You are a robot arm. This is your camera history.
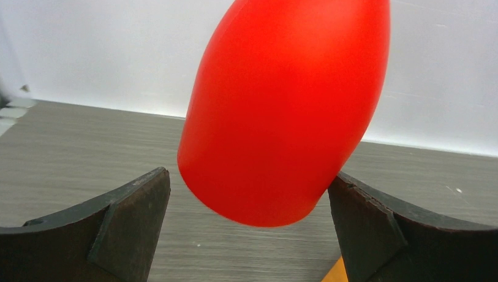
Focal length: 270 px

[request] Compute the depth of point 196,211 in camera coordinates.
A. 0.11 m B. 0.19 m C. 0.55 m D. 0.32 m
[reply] D
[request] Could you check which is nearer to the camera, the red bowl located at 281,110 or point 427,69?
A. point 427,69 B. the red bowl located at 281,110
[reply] B
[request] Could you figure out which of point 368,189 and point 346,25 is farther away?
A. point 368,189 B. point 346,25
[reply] A
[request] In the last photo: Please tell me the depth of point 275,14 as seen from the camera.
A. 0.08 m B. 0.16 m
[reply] A
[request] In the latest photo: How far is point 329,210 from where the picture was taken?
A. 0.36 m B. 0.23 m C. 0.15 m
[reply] A
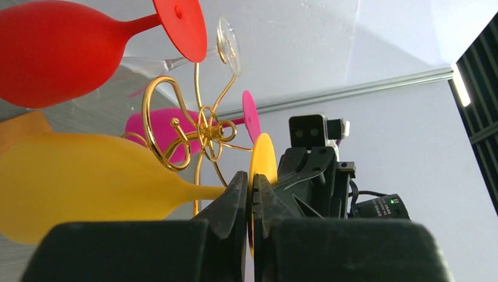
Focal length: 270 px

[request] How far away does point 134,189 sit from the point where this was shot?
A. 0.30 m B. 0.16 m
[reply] B
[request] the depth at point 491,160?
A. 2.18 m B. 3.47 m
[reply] A
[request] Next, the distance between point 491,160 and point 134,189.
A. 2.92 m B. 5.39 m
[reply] A
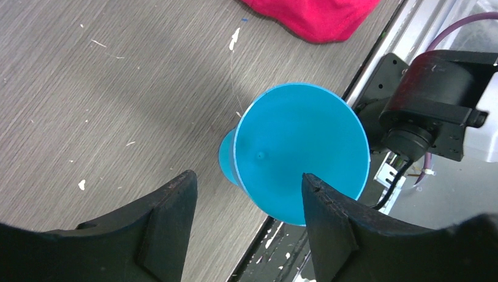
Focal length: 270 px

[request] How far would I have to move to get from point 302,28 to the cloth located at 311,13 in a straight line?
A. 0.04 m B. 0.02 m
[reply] B
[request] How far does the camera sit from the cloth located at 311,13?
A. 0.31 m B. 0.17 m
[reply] A
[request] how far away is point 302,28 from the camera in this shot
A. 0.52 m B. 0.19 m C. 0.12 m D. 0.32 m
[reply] D
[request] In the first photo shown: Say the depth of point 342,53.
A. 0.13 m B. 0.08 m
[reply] B
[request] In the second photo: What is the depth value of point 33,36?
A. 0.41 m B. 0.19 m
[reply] B
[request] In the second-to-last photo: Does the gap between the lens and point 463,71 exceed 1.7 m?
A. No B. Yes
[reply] B
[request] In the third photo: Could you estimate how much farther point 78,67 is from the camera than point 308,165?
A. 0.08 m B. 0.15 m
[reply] A
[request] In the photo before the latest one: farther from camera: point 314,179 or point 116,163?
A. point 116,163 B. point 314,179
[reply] B
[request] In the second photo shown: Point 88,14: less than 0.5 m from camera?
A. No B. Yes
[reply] B
